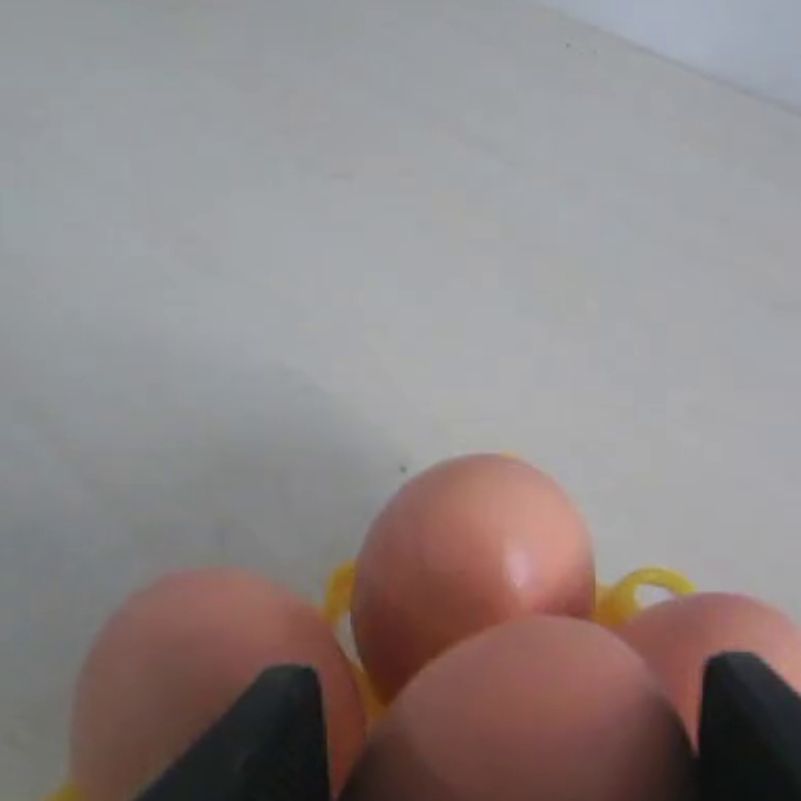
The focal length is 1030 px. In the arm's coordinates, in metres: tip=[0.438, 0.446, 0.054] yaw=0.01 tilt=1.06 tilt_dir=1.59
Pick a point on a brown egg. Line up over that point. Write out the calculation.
Brown egg: pixel (521, 793)
Spot straight below the gripper: (509, 741)
Offset right in the picture ~ 0.001 m
Offset up in the picture ~ -0.012 m
Picture right, in the arm's axes = (cos(yaw), sin(yaw)) = (cos(0.01), sin(0.01)) = (1.000, 0.010)
Picture up, in the arm's axes = (-sin(yaw), cos(yaw)) = (-0.010, 1.000)
Move = offset right * picture right + offset up * picture up = 0.001 * (1.000, 0.010) + (-0.012) * (-0.010, 1.000) = (0.001, -0.012) m
Goal = tip + move = (0.438, 0.446) + (0.001, -0.012) = (0.439, 0.434) m
Length of the move = sqrt(0.001**2 + (-0.012)**2) = 0.012 m
Lined up before the move (within 0.02 m)? 0.012 < 0.02, so yes
